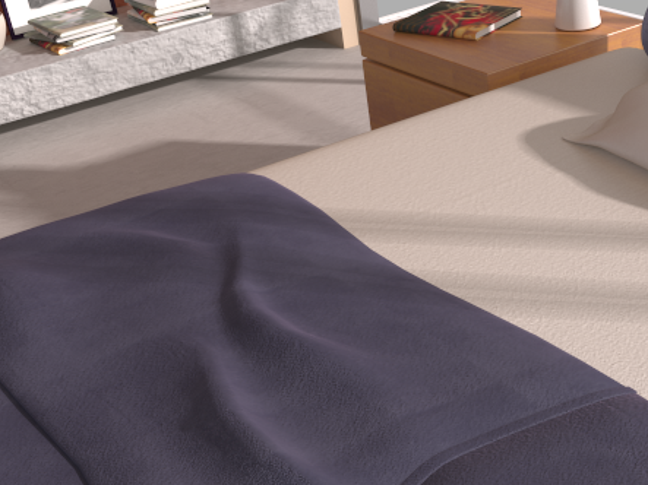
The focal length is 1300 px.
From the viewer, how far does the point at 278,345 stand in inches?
80.4

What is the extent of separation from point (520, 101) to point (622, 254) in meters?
0.87

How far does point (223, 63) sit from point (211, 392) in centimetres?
388

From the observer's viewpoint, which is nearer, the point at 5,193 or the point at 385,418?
the point at 385,418

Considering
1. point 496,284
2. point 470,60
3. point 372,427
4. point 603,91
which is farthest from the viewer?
point 470,60

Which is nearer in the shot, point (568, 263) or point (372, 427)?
point (372, 427)

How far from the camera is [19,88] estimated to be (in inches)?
195

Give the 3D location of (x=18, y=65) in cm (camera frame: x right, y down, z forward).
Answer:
(-116, -68, 504)

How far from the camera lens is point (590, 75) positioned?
3.18 metres

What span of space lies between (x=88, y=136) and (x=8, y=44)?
63 cm

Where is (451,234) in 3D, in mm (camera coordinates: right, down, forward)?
(242, -15, 2457)

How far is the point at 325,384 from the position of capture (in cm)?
194

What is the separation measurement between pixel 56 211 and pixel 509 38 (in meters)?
1.68

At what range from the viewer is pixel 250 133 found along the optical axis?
4.81m

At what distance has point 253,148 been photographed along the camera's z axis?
467cm

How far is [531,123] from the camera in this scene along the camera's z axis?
9.62 ft

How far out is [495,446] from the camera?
1767 mm

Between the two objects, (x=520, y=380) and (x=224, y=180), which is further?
(x=224, y=180)

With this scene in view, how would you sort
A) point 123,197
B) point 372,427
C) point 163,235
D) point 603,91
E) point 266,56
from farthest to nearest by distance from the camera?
point 266,56 > point 123,197 > point 603,91 > point 163,235 > point 372,427

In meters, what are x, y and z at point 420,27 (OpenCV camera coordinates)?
(0.28, -0.61, 3.69)

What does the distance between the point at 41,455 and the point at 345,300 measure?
1.88ft

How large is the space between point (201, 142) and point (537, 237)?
2.57 metres

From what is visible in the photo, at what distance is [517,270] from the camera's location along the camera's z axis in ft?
7.50
